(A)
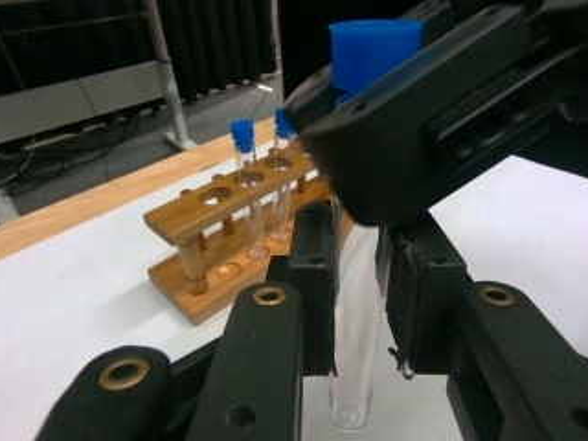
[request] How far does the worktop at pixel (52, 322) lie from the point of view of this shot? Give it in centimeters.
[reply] 31 cm
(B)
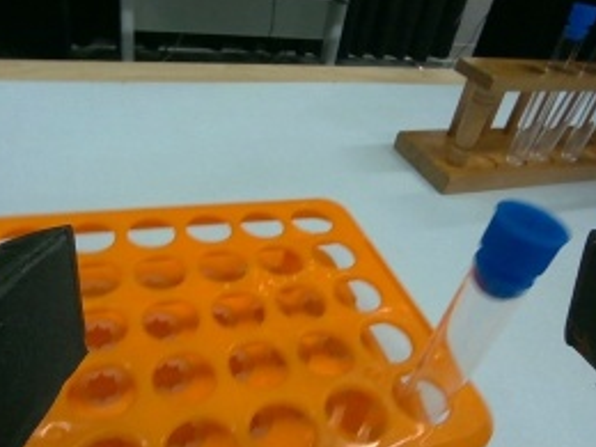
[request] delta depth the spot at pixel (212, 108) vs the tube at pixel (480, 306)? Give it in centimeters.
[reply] 27 cm
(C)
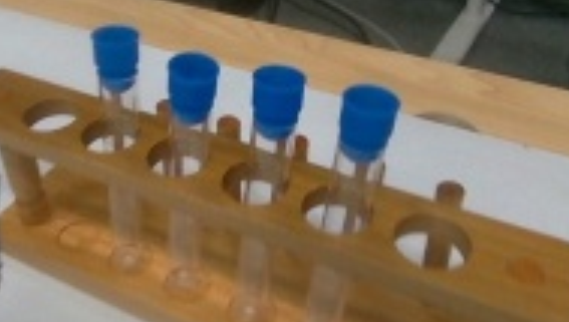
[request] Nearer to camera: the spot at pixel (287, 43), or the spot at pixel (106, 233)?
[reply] The spot at pixel (106, 233)
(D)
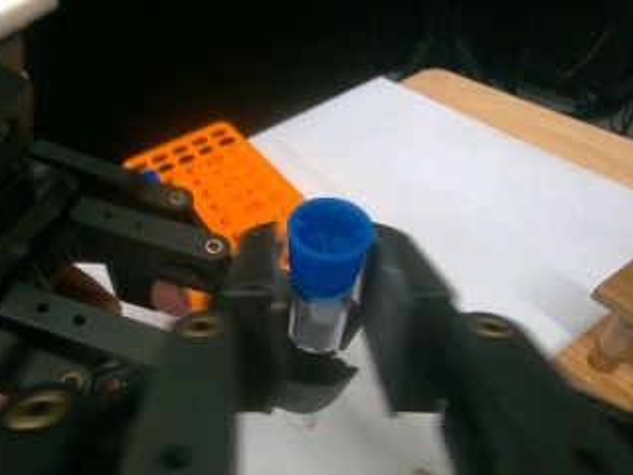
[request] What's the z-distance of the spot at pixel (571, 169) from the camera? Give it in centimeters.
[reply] 42 cm
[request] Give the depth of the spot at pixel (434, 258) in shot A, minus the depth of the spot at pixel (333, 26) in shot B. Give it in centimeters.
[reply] -177 cm
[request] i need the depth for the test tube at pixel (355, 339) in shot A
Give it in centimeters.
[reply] 9 cm
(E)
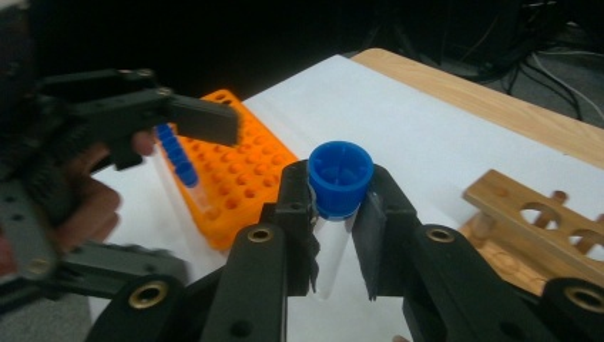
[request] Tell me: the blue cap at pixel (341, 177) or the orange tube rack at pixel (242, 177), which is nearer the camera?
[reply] The blue cap
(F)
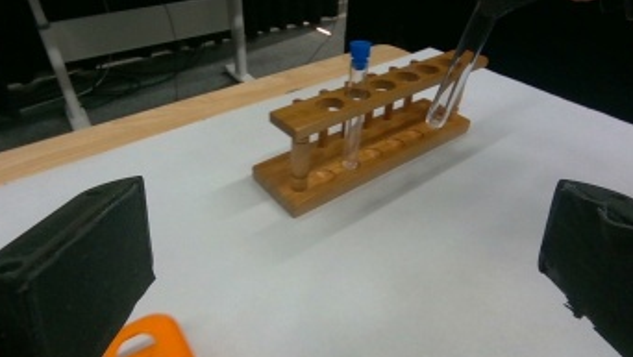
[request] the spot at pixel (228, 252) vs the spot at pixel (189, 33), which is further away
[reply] The spot at pixel (189, 33)
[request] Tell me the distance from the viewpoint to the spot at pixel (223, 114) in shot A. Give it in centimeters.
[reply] 225 cm
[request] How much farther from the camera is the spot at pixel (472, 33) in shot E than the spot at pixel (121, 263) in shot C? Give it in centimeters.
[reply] 108 cm
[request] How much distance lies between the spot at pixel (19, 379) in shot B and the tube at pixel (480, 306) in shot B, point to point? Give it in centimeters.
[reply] 10 cm
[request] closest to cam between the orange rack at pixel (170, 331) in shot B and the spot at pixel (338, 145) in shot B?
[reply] The orange rack at pixel (170, 331) in shot B
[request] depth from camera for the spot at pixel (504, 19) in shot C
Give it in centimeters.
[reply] 177 cm
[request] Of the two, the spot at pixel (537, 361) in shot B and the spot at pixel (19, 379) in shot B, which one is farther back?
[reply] The spot at pixel (537, 361) in shot B
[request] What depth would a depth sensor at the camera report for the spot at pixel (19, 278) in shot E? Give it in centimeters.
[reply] 11 cm
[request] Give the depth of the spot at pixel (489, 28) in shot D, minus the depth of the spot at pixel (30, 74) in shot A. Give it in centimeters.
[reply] -30 cm
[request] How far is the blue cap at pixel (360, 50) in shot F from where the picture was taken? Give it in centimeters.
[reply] 32 cm
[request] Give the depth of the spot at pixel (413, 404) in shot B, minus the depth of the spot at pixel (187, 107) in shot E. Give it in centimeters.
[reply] -3 cm
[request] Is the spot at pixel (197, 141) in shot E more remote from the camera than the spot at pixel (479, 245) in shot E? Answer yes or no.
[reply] Yes
